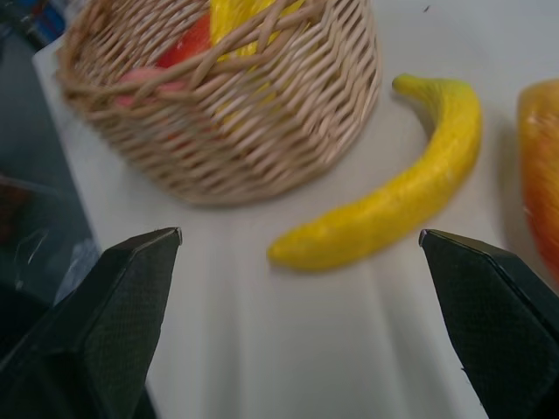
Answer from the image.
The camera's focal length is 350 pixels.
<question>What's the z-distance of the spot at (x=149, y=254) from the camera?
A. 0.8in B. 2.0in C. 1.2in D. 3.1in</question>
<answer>D</answer>
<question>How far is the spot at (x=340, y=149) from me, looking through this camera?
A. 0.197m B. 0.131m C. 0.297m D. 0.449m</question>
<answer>A</answer>
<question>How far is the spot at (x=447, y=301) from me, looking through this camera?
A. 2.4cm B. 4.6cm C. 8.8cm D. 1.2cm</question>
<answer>C</answer>
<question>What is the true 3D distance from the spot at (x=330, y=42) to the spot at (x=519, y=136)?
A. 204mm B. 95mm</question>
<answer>B</answer>
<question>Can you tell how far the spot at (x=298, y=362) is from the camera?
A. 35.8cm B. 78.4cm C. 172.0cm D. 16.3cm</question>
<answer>D</answer>
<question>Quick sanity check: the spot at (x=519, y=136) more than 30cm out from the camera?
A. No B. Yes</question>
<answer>A</answer>
